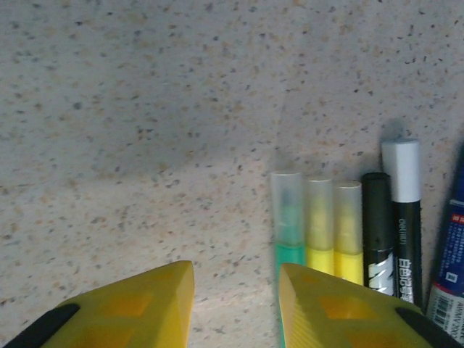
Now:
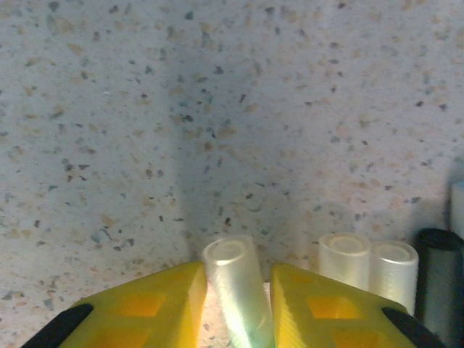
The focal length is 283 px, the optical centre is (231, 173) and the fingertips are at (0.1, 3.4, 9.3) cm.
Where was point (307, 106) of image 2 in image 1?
[287, 92]
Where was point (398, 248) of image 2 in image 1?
[350, 183]
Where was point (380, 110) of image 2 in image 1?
[332, 94]
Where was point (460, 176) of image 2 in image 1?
[386, 137]
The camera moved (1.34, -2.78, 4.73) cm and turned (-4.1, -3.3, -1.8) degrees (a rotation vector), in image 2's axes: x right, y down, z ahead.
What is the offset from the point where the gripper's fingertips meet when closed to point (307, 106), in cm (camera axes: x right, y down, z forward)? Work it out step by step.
Same point in image 1: (287, 92)
Lens distortion: small
With the camera's turn undone = (287, 92) rotated by (4.1, 3.3, 1.8) degrees = (309, 70)
Shift in y = 70 − 106 = -36 px
Pixels from centre = 70 − 173 = -103 px
Depth = (focal length × move down − pixels from centre × move ahead) ÷ shift = (283 × (-2.78) − (-103) × 4.73) ÷ (-36) = (-786.74 − (-487.19)) ÷ (-36) = -299.55 ÷ (-36) = 8.3 cm
Right of the camera = (x − centre x) × depth ÷ focal length = (307 − 231) × 8.3 ÷ 283 = 2.2 cm
Down from the camera = (y − centre y) × depth ÷ focal length = (106 − 173) × 8.3 ÷ 283 = -2.0 cm
From the fingertips = (right, down, depth) − fingertips = (2.2, -2.0, 8.3) − (0.1, 3.4, 9.3) = (2.1, -5.4, -1.0) cm
If I closed now, would that point be between the fingertips? no
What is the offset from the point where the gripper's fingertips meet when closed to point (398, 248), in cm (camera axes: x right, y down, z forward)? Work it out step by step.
Same point in image 1: (350, 183)
Lens distortion: small
With the camera's turn undone = (350, 183) rotated by (4.1, 3.3, 1.8) degrees = (370, 167)
Shift in y = 167 − 248 = -81 px
Pixels from centre = 167 − 173 = -6 px
Depth = (focal length × move down − pixels from centre × move ahead) ÷ shift = (283 × (-2.78) − (-6) × 4.73) ÷ (-81) = (-786.74 − (-28.38)) ÷ (-81) = -758.36 ÷ (-81) = 9.4 cm
Right of the camera = (x − centre x) × depth ÷ focal length = (398 − 231) × 9.4 ÷ 283 = 5.5 cm
Down from the camera = (y − centre y) × depth ÷ focal length = (248 − 173) × 9.4 ÷ 283 = 2.5 cm
From the fingertips = (right, down, depth) − fingertips = (5.5, 2.5, 9.4) − (0.1, 3.4, 9.3) = (5.4, -0.9, 0.1) cm
If I closed now, would that point be between the fingertips? no
